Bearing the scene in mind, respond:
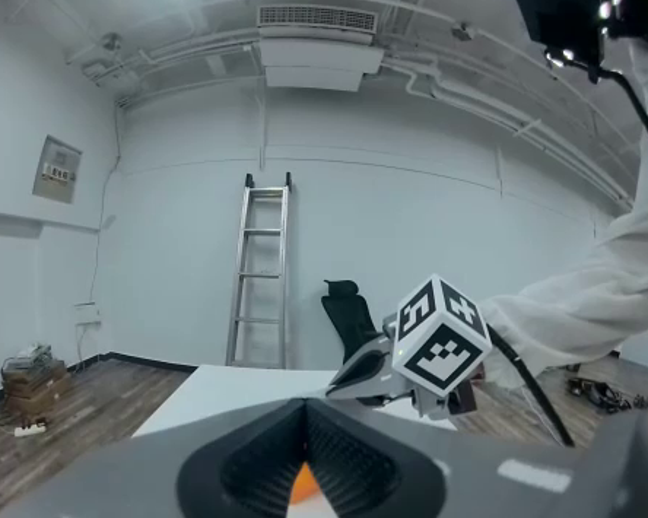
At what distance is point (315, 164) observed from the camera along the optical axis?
1.86 meters

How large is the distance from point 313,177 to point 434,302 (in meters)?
1.83

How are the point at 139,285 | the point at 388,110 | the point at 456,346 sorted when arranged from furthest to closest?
the point at 388,110 > the point at 139,285 > the point at 456,346

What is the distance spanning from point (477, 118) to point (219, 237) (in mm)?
2926

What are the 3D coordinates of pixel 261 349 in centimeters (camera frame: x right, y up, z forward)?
(-52.9, -77.0, 172.1)

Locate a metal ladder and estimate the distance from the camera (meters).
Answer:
[261, 275], 1.592 meters

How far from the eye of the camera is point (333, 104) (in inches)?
74.98

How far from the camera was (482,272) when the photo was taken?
6.302 feet

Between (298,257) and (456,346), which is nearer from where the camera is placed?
(456,346)

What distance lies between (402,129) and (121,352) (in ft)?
11.56

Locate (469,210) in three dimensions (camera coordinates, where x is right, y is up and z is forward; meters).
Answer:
(1.387, 0.494, 1.949)

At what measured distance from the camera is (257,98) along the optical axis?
181.2 centimetres

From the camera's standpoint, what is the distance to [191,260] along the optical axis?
1.70 metres

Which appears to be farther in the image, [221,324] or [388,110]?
[388,110]

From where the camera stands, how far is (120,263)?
161.8 centimetres

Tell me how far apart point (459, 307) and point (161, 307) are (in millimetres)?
2192

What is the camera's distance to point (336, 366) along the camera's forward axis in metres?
1.77

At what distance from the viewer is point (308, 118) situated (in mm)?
1878
